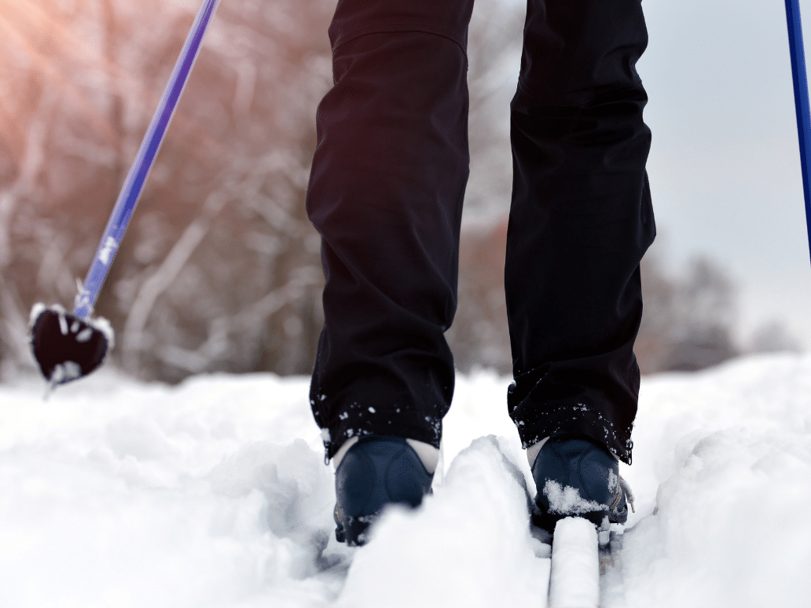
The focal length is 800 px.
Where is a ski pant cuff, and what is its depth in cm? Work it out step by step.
Position in the image: (379, 426)
Endpoints: (320, 429), (442, 424)
Apparent span = √((442 - 320)² + (429 - 424)²) = 122 px
Physical span ≈ 12.9 cm
Depth = focal length · physical span / apparent span = 800 · 12.9 / 122 = 84.6 cm
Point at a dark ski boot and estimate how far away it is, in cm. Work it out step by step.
Position in the image: (376, 483)
Endpoints: (336, 540), (409, 445)
Apparent span = √((409 - 336)² + (540 - 445)²) = 120 px
Physical span ≈ 12.0 cm
Depth = focal length · physical span / apparent span = 800 · 12.0 / 120 = 80.0 cm
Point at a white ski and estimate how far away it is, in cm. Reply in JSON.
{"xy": [574, 570], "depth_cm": 72.7}
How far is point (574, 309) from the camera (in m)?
0.96
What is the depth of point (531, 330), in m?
0.99
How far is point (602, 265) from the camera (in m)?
0.96
